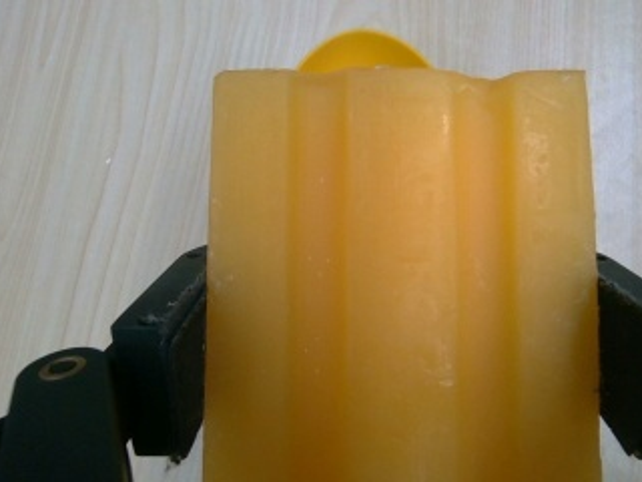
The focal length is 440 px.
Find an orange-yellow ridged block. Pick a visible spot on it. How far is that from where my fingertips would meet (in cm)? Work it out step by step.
Where the fingertips would meet: at (388, 270), depth ≈ 11.4 cm
Orange-yellow ridged block: at (402, 356), depth ≈ 7.1 cm
Ahead = object depth − fingertip depth = 7.1 − 11.4 = -4.3 cm
Right of the fingertips ≈ -0.1 cm
Down from the fingertips ≈ 1.1 cm
Distance = √(ahead² + right² + down²) = √((-4.3)² + (-0.1)² + 1.1²) = 4.4 cm
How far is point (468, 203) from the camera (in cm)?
7.5
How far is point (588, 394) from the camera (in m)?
0.074
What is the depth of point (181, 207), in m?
0.224
